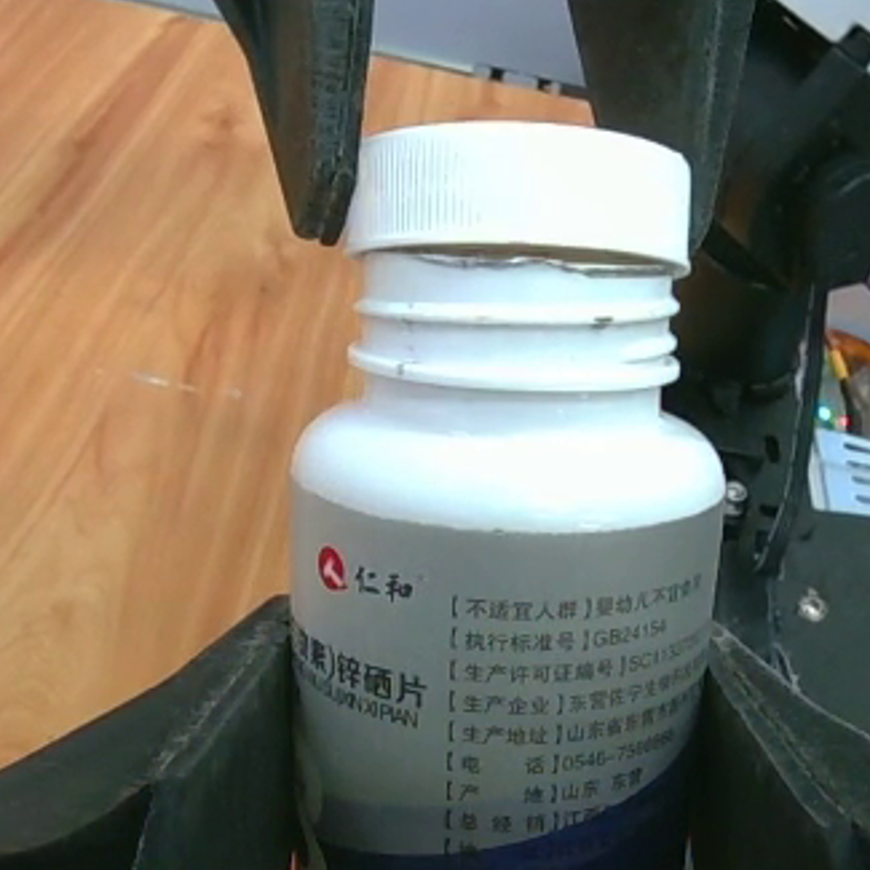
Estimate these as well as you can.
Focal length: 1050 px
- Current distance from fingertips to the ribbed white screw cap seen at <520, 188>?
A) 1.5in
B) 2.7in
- B)
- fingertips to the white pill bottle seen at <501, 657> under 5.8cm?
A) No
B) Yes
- B)
